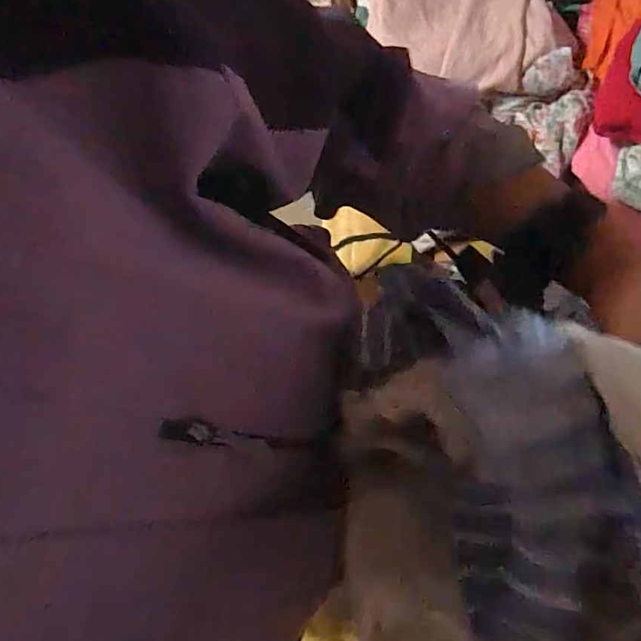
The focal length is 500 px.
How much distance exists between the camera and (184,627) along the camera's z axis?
0.218 m

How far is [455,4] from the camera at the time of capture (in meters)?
0.589

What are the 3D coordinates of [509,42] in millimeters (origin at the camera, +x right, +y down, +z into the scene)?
(236, -345, 548)

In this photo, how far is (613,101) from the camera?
1.474 ft

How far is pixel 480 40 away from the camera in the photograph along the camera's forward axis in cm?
55.7

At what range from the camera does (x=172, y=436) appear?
18.1 centimetres

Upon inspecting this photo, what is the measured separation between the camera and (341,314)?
24.2cm

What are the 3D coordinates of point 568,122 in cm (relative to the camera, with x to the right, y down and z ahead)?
(29.3, -23.3, 52.1)

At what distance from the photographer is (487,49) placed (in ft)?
1.838

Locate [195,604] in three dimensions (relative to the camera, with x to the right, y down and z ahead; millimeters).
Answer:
(-45, 108, 221)

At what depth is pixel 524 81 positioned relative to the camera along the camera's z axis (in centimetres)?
56.8

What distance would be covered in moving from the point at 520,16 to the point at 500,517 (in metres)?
0.609

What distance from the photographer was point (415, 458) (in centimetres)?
22.0
